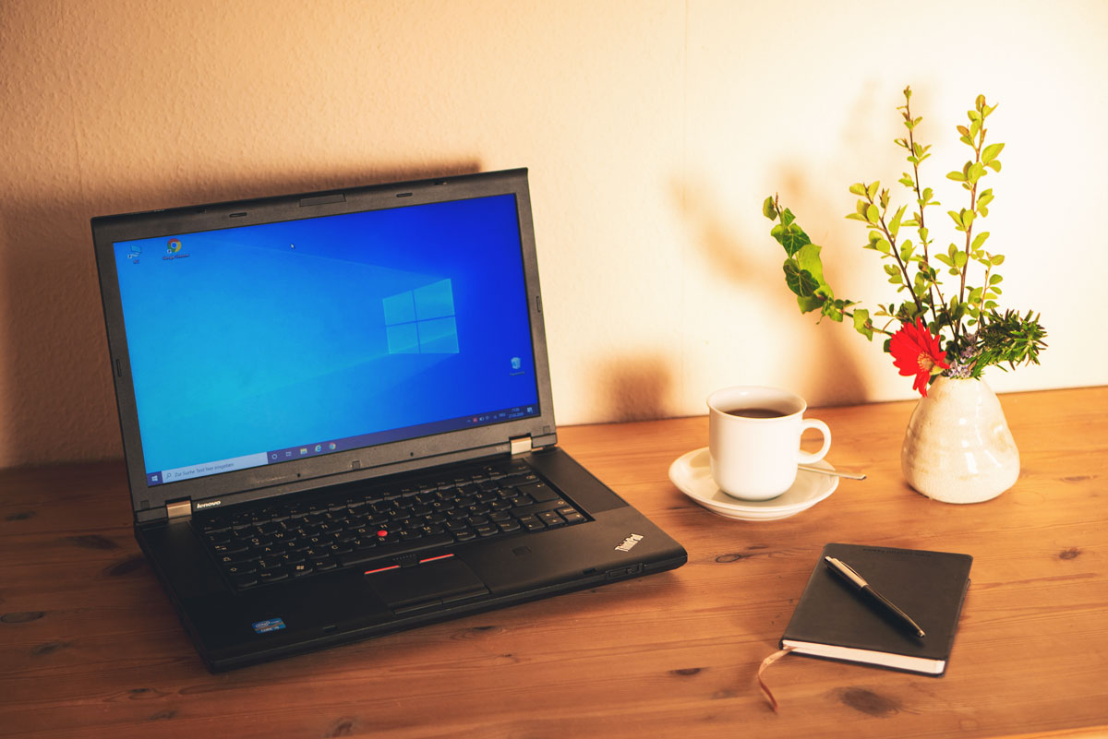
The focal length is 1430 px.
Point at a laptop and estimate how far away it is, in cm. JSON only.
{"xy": [349, 417], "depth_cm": 115.7}
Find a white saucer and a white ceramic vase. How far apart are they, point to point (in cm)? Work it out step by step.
White saucer: pixel (747, 509), depth ~ 111.2 cm
White ceramic vase: pixel (959, 444), depth ~ 114.1 cm
Offset across the image ~ 18.1 cm
Depth offset = 114.1 - 111.2 = 2.9 cm
Straight-line distance = sqrt(offset across the image**2 + depth offset**2) = sqrt(18.1**2 + 2.9**2) = 18.3 cm
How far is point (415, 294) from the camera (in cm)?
116.5
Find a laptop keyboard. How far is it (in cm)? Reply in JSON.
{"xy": [382, 524], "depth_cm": 108.3}
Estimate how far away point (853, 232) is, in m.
1.320
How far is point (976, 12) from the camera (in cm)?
127.5
